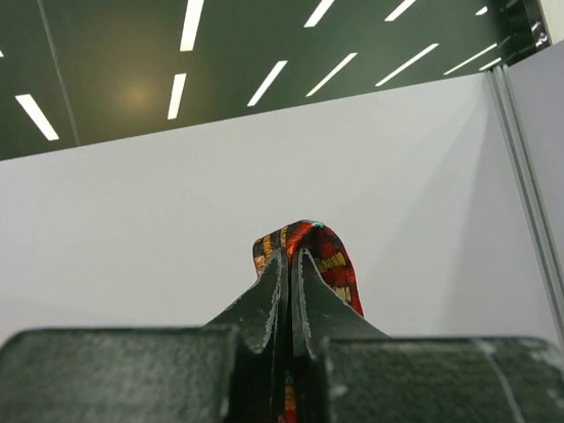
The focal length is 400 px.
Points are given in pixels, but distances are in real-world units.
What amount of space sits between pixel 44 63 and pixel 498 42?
1.619m

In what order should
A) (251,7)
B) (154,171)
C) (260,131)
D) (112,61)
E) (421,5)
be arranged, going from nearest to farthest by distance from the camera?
(154,171) → (260,131) → (112,61) → (251,7) → (421,5)

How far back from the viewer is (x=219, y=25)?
4.044 feet

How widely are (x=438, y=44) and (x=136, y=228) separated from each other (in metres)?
1.377

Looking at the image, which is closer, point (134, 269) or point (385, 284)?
point (134, 269)

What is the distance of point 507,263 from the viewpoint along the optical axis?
814 millimetres

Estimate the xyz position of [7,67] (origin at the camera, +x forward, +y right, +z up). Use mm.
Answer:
(994, -672, 352)

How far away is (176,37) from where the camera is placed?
1.161 meters

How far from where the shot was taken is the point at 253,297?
97 mm

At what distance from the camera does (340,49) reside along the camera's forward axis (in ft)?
4.498

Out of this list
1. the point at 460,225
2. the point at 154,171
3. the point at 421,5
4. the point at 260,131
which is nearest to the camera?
the point at 154,171

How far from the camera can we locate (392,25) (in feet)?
4.751

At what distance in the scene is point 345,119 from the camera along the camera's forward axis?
29.59 inches

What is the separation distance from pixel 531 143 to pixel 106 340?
3.195ft

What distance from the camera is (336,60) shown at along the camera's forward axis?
1362 millimetres

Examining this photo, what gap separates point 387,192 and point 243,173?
27.9 cm

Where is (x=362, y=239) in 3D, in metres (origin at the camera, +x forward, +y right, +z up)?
(0.727, 0.147, -0.051)

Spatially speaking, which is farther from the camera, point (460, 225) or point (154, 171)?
point (460, 225)

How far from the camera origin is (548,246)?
0.830m

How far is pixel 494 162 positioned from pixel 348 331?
0.893 m

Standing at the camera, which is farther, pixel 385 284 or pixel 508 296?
pixel 508 296

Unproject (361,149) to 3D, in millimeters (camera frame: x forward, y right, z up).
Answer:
(753, 150, 117)

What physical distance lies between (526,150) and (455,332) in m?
0.421
